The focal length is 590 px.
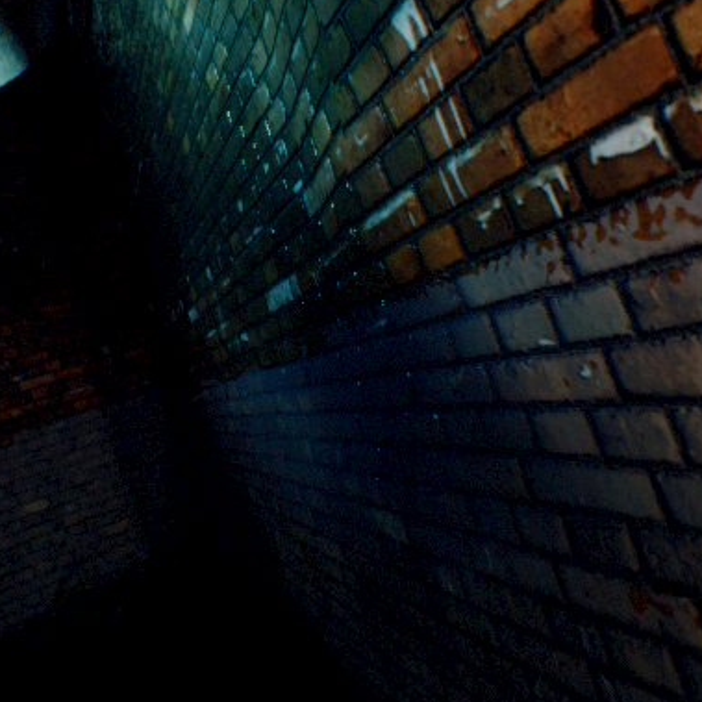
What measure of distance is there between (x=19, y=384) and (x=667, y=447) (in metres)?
4.77

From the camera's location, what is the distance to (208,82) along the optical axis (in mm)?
2090

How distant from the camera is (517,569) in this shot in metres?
1.31

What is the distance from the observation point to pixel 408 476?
5.30 feet

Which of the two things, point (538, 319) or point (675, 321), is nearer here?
point (675, 321)

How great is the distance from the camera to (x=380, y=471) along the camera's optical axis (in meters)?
1.75

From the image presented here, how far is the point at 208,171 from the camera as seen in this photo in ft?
7.81

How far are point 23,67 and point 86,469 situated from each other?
8.24 meters

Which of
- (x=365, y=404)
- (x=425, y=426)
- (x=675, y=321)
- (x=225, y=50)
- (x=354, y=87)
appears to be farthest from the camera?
(x=225, y=50)

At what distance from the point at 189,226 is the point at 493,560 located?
216 centimetres

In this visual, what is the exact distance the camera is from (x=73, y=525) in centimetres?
461

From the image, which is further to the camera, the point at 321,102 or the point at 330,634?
the point at 330,634

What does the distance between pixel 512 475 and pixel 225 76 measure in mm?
1565

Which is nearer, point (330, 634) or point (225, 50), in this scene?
point (225, 50)

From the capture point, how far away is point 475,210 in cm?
105

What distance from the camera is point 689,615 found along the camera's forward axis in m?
0.97

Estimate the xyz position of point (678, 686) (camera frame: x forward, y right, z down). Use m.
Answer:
(1.03, 0.50, 0.51)

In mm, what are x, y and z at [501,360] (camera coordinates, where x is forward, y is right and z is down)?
(1145, 271, 12)

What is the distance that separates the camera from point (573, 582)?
46.2 inches

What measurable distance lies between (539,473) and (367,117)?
77cm

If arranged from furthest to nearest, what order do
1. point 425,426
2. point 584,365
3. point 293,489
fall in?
1. point 293,489
2. point 425,426
3. point 584,365

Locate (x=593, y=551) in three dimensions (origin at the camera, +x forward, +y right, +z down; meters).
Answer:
(1.10, 0.40, 0.33)

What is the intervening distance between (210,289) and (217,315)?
5.3 inches
